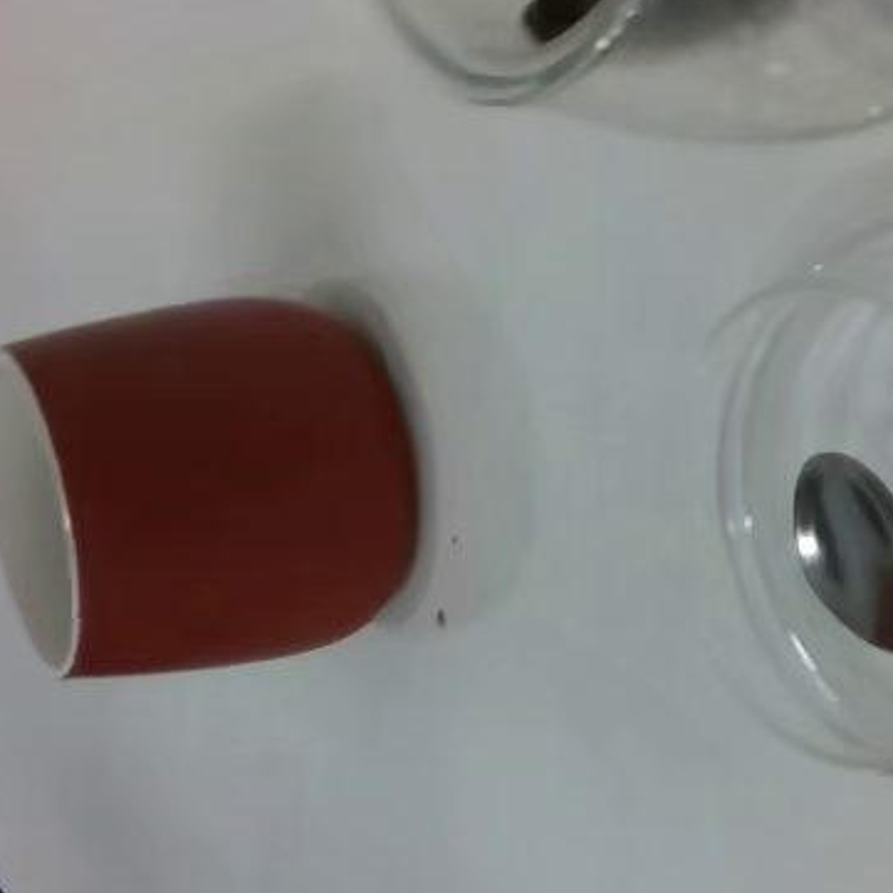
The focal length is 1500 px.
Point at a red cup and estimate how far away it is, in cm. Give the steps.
Location: (204, 491)
Edges: (174, 310), (230, 664)
Span in the image = √((230 - 174)² + (664 - 310)²) = 358 px
Real span ≈ 8.7 cm
Depth = focal length × real span / span in the image = 1500 × 8.7 / 358 = 36.5 cm
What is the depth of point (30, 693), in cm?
78.6
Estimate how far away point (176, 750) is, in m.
0.60
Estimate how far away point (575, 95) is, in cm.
29.6
